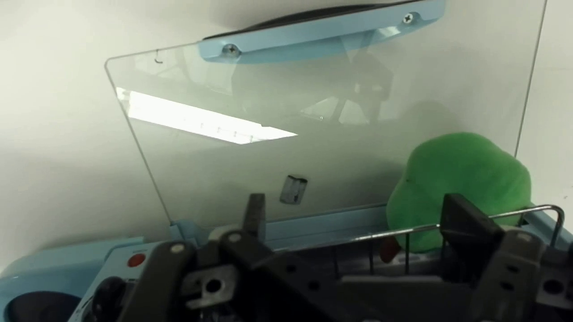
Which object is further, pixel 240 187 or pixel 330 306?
pixel 240 187

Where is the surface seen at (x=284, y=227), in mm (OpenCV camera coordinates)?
(-2, 52, 259)

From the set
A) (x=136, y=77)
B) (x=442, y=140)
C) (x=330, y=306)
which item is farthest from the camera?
(x=136, y=77)

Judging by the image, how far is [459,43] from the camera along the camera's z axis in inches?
8.81

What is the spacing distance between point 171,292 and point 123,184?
208 millimetres

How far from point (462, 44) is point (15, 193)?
361 millimetres

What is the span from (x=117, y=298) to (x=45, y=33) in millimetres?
181

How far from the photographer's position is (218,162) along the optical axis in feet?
0.854

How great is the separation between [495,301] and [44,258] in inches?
12.95

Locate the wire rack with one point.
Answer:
(403, 230)

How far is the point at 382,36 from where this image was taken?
8.52 inches

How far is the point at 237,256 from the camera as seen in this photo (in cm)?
10.4

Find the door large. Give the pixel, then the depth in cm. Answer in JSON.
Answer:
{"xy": [269, 156], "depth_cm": 25.9}

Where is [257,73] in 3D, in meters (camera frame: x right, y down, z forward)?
(-0.021, -0.062, 0.229)

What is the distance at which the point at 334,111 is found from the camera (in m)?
0.244

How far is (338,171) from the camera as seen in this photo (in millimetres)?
267

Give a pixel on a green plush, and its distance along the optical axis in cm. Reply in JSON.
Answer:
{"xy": [461, 178], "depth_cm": 18.7}

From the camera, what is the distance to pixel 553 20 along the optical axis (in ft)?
0.717

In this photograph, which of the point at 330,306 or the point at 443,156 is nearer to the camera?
the point at 330,306

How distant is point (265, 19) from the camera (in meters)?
0.214
